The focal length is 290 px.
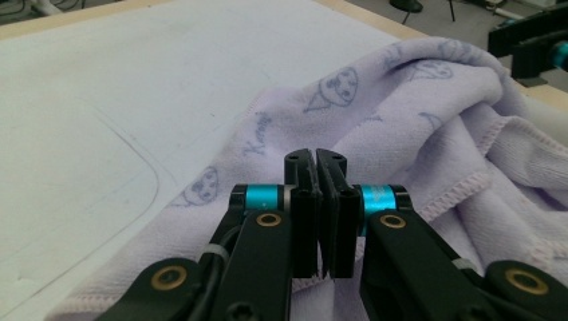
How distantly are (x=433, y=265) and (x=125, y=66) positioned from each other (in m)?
0.270

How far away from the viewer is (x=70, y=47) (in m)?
0.254

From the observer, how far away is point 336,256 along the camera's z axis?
0.082 metres

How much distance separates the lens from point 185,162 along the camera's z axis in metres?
0.186

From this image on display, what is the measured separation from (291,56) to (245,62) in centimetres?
4.9

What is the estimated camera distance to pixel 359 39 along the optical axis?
346 mm

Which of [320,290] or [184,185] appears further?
[184,185]

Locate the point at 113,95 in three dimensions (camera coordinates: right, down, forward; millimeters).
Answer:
(-130, -49, 219)

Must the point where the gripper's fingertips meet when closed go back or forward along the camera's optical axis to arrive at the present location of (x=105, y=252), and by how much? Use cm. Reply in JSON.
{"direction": "forward", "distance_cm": 2.9}

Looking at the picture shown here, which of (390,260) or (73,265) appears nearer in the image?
(390,260)

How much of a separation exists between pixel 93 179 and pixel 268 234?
0.148 meters

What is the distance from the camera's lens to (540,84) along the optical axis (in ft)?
1.159

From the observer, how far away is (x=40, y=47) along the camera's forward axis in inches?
9.72

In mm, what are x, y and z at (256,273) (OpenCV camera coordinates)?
(-5, 22, 56)

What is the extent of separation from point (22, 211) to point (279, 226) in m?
0.157

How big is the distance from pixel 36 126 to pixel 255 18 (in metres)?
0.250

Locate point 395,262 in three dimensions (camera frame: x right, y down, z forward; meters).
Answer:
(0.022, 0.021, 0.058)

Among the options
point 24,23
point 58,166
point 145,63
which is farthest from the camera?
point 24,23

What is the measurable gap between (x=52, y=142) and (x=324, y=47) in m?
0.261

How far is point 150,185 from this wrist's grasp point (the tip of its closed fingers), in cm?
10.6

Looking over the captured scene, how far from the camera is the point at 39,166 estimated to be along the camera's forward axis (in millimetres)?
169

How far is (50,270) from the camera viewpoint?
133 mm

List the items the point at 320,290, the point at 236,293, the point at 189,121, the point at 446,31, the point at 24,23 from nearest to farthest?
the point at 236,293, the point at 320,290, the point at 189,121, the point at 24,23, the point at 446,31

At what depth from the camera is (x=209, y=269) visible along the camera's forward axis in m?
0.061

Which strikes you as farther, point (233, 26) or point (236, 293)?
point (233, 26)

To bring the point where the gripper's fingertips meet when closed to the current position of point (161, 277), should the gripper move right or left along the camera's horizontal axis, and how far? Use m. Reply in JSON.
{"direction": "left", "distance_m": 0.034}

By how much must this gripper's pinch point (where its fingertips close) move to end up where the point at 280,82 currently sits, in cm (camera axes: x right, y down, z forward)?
(-1.3, -7.8, 14.7)
